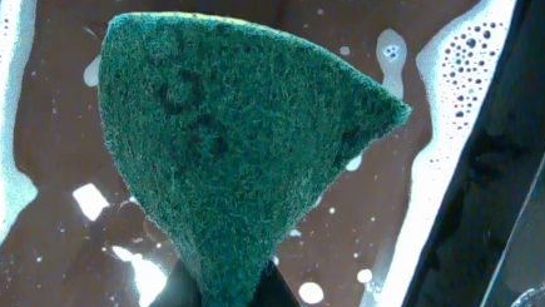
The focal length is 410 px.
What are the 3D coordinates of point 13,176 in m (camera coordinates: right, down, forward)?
(-0.094, 0.008, 0.138)

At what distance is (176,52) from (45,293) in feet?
0.43

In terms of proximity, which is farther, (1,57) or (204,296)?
(1,57)

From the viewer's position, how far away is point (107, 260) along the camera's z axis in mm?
152

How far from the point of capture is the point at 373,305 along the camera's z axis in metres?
0.17

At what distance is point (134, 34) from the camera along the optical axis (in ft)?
0.23

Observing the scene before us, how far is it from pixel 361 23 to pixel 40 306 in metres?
0.16

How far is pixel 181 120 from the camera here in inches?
2.74

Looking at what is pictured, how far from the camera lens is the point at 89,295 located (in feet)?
0.51

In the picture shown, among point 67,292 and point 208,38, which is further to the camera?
point 67,292

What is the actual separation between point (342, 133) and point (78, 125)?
0.10 metres

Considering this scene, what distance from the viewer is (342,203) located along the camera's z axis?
16.1 centimetres

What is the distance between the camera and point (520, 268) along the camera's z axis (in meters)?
0.21

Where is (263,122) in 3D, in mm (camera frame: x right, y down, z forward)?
(-2, -6, 72)

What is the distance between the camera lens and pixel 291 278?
0.543ft

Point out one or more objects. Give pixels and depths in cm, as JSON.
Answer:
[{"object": "green sponge", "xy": [234, 152], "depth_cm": 7.0}]

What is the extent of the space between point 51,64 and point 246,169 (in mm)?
98

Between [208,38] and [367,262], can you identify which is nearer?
[208,38]
